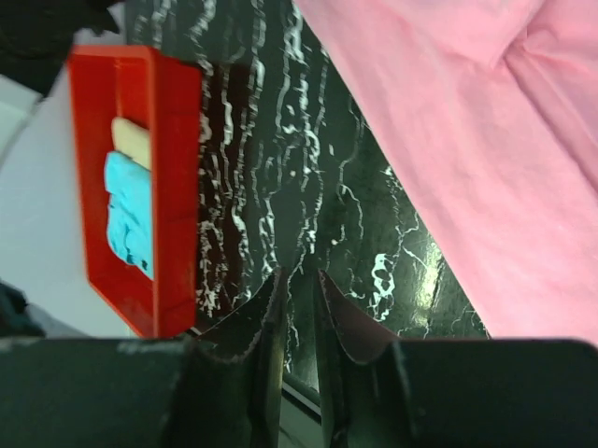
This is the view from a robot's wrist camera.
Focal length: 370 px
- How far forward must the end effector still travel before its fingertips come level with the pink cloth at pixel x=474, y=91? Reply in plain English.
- The approach-axis offset between the TCP and the pink cloth at pixel x=474, y=91 is 6.5 inches.
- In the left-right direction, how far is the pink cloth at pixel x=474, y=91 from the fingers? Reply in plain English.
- The TCP must translate sideways to align with the pink cloth at pixel x=474, y=91, by 5.0 inches right.
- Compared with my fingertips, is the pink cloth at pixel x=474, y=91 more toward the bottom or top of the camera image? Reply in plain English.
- The pink cloth at pixel x=474, y=91 is nearer the top of the camera image than the fingertips.
